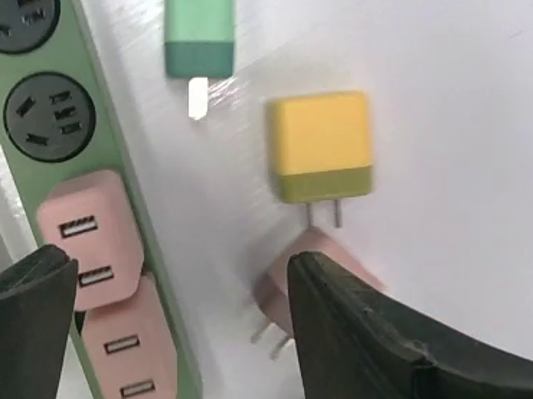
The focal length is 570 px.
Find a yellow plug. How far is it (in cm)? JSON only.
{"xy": [319, 144], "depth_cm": 23.6}
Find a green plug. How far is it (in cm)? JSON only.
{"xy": [199, 15], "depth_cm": 21.0}
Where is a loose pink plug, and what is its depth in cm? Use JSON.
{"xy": [275, 290], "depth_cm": 25.3}
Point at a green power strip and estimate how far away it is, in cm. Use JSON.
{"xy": [29, 62], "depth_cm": 22.1}
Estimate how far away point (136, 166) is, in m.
0.260
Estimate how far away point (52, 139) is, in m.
0.226
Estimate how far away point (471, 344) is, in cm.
8.2
